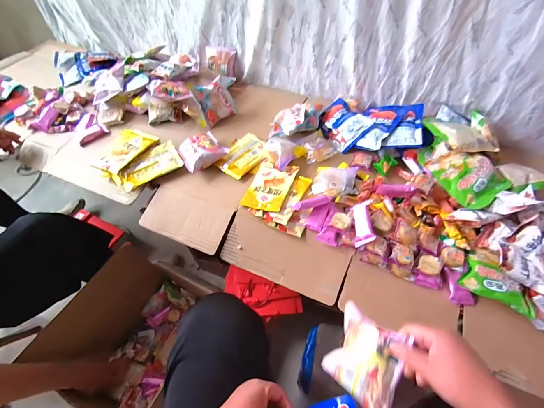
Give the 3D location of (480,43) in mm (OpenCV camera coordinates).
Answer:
(498, -383, 629)

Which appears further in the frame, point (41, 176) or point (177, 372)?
point (41, 176)

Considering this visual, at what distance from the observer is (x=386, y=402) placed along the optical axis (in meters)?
0.352

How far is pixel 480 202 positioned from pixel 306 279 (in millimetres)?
417

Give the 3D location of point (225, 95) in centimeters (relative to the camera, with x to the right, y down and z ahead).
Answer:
(-14.2, -33.5, 81.7)

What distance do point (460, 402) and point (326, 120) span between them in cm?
68.5

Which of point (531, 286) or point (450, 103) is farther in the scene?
point (450, 103)

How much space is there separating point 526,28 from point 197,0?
861 millimetres

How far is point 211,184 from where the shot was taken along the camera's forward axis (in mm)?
674

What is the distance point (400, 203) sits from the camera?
0.644 m

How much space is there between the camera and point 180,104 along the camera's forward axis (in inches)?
32.31

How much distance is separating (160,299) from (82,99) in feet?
2.358

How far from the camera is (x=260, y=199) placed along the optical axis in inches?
25.02

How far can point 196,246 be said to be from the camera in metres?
0.621

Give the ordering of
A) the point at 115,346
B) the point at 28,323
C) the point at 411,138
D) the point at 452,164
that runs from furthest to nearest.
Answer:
the point at 28,323 → the point at 115,346 → the point at 411,138 → the point at 452,164

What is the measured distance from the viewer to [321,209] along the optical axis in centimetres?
61.5

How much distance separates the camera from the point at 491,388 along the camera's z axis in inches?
11.46

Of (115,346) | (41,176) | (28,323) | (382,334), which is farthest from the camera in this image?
(41,176)

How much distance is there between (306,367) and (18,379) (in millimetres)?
659

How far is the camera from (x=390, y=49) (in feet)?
2.343

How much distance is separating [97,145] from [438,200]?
3.112 feet

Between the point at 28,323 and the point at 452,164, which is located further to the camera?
the point at 28,323

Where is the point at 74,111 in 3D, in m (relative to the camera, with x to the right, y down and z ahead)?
(-0.625, -0.293, 0.834)
